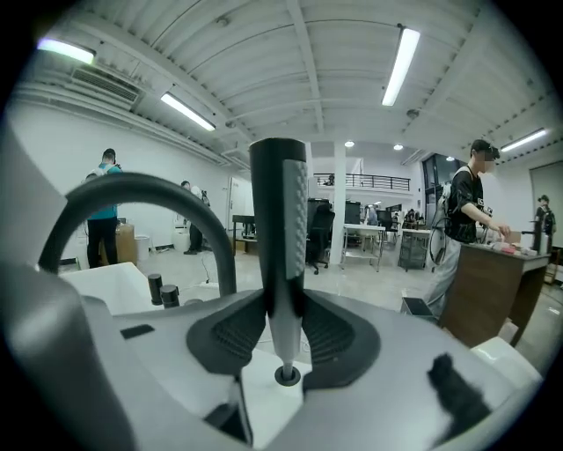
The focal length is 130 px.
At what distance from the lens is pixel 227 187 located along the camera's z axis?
15.356ft

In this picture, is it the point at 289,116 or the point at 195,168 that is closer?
the point at 289,116

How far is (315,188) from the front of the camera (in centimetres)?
436.7

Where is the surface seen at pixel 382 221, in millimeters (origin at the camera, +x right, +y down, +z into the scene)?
(2838, -96, 3325)

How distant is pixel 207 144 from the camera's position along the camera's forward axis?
336.6 centimetres

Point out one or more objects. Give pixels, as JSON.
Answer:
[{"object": "dark holder ring", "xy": [287, 376]}]

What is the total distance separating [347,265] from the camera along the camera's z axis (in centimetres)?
241.6

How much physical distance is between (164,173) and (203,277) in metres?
2.87

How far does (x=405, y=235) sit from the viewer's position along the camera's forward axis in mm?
2142

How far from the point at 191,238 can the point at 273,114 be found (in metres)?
3.21

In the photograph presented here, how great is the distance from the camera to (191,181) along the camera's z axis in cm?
328.8

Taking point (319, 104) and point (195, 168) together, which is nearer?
point (319, 104)

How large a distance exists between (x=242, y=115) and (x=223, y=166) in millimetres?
2698

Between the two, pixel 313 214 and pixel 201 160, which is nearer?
pixel 313 214

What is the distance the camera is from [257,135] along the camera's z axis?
3.05 m

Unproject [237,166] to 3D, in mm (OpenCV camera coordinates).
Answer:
(-1864, -2350, 4901)

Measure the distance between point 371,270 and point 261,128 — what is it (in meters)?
3.86

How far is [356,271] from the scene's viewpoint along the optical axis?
2109 millimetres
